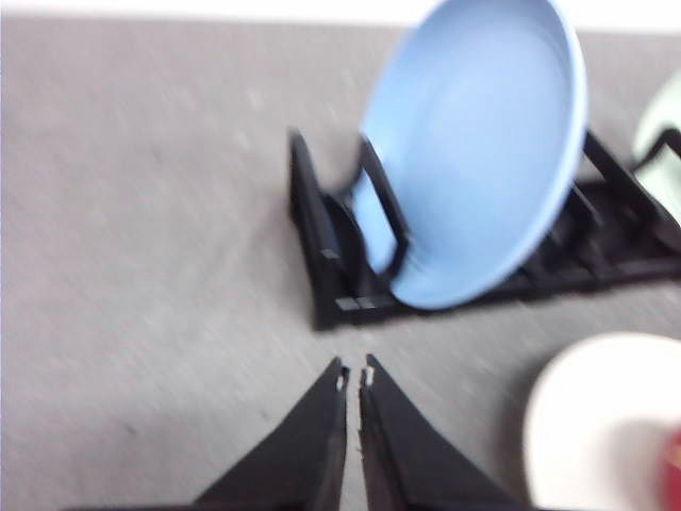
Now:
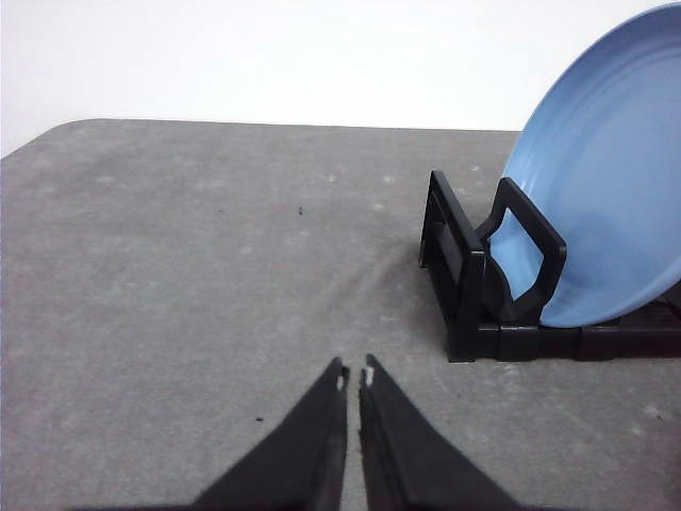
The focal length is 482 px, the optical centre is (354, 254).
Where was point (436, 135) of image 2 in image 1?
[307, 28]
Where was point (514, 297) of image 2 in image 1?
[371, 263]
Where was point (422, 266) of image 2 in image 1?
[291, 223]
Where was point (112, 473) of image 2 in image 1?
out of view
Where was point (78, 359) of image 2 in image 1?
out of view
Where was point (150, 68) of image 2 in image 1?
out of view
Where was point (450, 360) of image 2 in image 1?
[314, 335]
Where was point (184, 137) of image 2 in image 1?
out of view
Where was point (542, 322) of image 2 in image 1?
[393, 292]
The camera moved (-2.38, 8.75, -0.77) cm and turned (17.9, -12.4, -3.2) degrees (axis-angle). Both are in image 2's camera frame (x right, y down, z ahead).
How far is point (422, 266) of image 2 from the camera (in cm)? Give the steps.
In image 1: (291, 223)
Lens distortion: small
Corrected for the turn = (291, 223) rotated by (-17.9, 12.4, 3.2) degrees = (394, 376)
Disparity in y = 376 − 266 = 110 px
Pixels from centre = 376 − 254 = 122 px
Depth = (focal length × move down − pixels from centre × move ahead) / disparity = (482 × 8.75 − 122 × (-0.77)) / 110 = (4217.5 − (-93.94)) / 110 = 4311.44 / 110 = 39.2 cm
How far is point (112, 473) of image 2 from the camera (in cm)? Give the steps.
In image 1: out of view, so can't triangulate
Estimated depth ≈ 22.8 cm
